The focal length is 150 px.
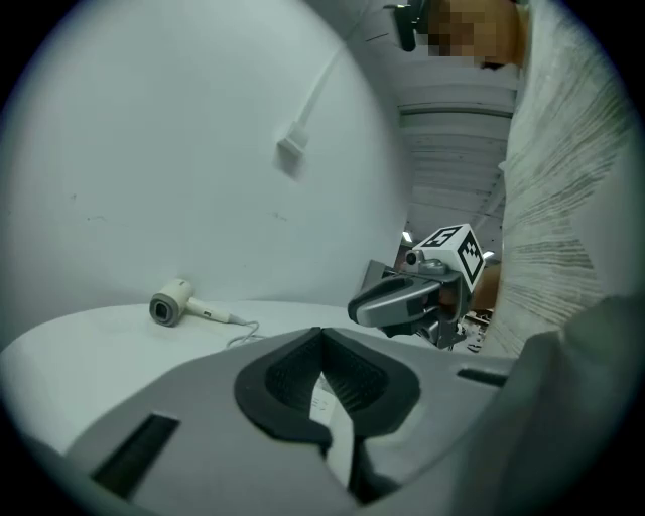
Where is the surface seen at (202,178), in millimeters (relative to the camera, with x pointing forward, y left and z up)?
(303, 307, 198)

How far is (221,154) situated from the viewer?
0.32 m

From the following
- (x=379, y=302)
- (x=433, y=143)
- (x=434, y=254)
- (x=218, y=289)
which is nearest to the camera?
(x=379, y=302)

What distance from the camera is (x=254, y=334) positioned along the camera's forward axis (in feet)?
1.11

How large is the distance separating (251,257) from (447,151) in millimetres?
2354

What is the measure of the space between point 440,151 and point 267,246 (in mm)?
2276

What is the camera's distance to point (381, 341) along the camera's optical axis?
80 millimetres

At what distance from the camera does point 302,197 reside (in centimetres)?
56.1

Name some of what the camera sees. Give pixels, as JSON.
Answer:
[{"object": "white hair dryer", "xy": [171, 302]}]

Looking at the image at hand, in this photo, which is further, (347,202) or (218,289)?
(347,202)

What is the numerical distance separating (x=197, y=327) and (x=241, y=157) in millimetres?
456

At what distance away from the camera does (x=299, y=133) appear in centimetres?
41.4

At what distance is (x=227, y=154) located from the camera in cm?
32.8

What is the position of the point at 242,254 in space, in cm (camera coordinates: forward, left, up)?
(44.3, 25.1, 0.7)

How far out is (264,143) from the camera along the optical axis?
0.39m

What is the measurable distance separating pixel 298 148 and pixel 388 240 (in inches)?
53.10

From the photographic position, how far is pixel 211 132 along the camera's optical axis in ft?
0.90

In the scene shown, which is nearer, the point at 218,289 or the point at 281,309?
the point at 218,289
